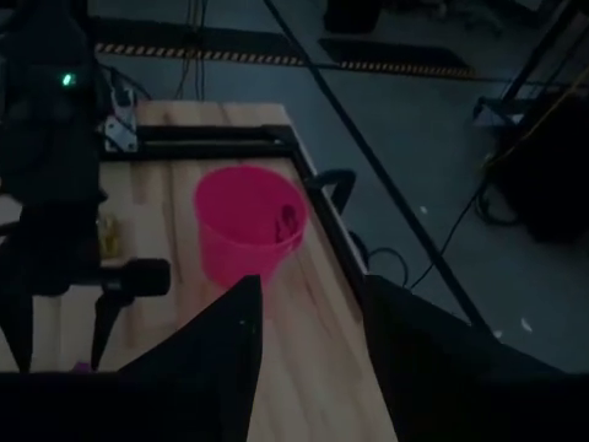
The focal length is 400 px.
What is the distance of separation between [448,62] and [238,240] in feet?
12.295

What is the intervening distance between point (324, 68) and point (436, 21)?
7.394ft

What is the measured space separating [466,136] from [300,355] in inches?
108.09

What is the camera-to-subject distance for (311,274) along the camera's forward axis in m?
0.593

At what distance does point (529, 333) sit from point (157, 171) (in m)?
1.749

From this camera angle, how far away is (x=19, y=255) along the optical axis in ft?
0.897

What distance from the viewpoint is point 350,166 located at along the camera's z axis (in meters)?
2.260

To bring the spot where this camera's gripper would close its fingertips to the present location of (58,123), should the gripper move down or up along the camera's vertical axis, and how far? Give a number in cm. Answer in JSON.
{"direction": "up", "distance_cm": 8.4}

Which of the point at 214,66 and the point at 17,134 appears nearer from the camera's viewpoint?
the point at 17,134

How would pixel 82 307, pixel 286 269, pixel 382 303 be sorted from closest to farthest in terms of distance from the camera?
pixel 382 303 → pixel 82 307 → pixel 286 269

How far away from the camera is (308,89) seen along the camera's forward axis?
2.748 meters

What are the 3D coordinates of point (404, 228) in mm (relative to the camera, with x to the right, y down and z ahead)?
(546, 40, 2010)

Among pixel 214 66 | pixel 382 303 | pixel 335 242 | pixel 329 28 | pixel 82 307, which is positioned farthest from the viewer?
pixel 329 28

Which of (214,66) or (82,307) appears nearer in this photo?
(82,307)

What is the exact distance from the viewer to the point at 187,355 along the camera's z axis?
0.061 m

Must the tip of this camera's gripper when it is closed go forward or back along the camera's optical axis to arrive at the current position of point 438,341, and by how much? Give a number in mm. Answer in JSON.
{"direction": "back", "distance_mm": 41}

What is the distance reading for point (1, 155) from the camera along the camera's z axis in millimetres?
245

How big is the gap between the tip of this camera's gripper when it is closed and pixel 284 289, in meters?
0.462

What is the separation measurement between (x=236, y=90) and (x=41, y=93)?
2359mm

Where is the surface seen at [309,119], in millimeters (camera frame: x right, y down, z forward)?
(94, -628, 2482)

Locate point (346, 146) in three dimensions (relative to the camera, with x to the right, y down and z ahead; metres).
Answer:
(0.308, -0.441, 2.387)

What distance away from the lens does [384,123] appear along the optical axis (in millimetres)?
2698

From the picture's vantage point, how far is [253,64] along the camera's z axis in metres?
2.797

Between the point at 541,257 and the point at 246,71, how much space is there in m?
2.096

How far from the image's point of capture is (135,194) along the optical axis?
61.3cm

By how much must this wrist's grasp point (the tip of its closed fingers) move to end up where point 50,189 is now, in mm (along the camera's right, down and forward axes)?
(-174, -41, 157)
